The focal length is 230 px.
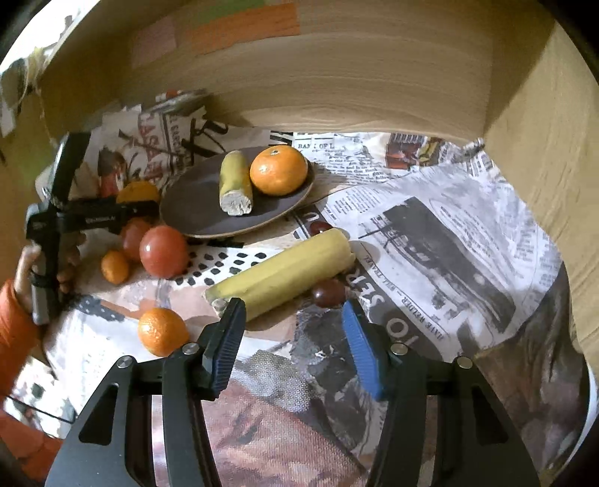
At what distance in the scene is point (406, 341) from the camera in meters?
0.128

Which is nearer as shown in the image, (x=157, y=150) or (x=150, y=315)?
(x=150, y=315)

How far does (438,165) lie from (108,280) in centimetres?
48.5

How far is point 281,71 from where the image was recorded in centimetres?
30.1

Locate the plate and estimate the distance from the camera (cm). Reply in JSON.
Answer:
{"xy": [195, 210], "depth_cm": 25.9}

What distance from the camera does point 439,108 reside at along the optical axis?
266 mm

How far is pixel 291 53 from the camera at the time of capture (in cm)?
27.2

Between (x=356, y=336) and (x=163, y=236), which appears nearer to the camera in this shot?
(x=356, y=336)

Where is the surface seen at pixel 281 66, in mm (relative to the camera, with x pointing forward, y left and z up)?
(293, 20, 298)

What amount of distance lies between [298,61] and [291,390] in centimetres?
41.8

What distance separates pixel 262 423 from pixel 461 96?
46.6 cm

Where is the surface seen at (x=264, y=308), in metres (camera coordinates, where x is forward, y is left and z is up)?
(0.151, 0.020, -0.041)

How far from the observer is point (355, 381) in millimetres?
115

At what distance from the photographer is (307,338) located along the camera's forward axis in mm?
145

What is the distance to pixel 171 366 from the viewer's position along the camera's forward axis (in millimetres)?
61

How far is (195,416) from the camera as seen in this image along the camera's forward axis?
0.045 m

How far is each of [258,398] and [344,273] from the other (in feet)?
0.383

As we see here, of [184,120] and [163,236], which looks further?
[184,120]
